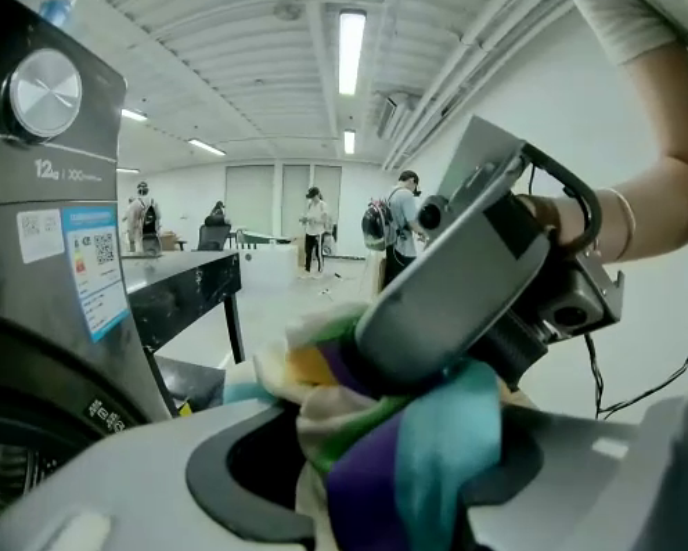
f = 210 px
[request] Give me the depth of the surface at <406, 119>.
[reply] It's roughly 274.7 cm from the lens.
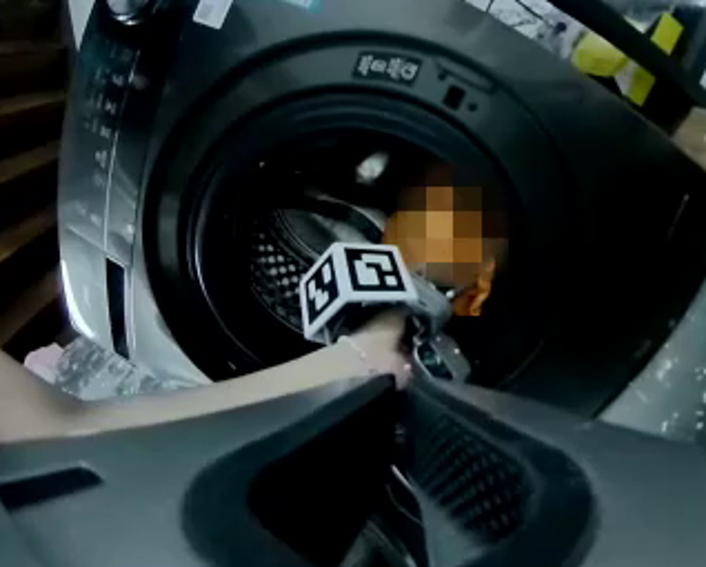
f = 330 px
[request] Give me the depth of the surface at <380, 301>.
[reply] It's roughly 28.0 cm from the lens.
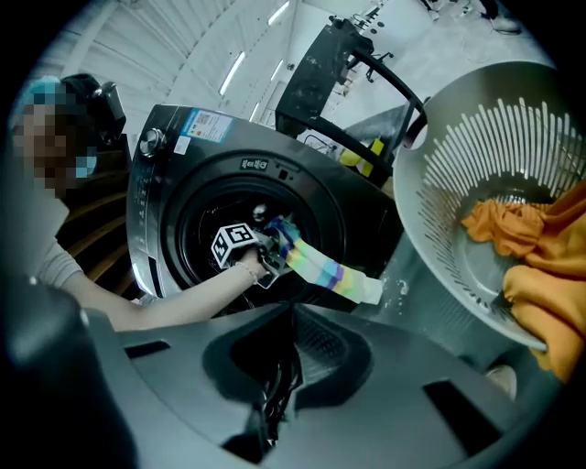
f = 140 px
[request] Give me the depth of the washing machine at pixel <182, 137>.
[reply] It's roughly 20.8 cm from the lens.
